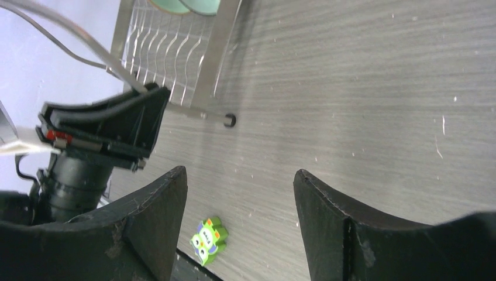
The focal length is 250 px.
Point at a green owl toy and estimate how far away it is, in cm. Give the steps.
Position in the image: (207, 242)
Edge pixels: (200, 222), (216, 253)
Span in the image = √((216 - 200)² + (253 - 222)²) = 35 px
Real span ≈ 5.5 cm
Distance = focal length · real span / span in the image = 250 · 5.5 / 35 = 39.3 cm
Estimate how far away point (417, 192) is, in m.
0.24
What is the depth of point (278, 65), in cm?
35.6
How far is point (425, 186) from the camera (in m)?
0.23
